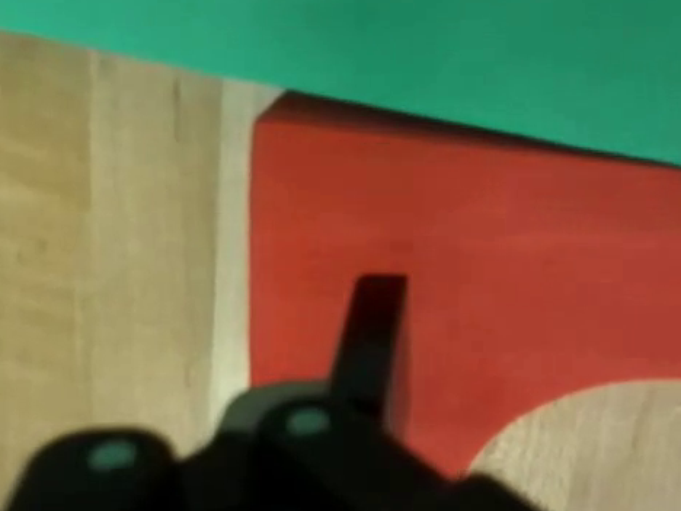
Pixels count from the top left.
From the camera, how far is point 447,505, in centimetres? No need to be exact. About 9 cm.
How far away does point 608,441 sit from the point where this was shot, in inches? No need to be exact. About 8 in.
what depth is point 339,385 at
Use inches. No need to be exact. About 5 in.
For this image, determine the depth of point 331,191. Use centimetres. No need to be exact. About 17 cm.
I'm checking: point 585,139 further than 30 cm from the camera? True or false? False.
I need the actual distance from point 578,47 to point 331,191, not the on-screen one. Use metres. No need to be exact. About 0.04 m.
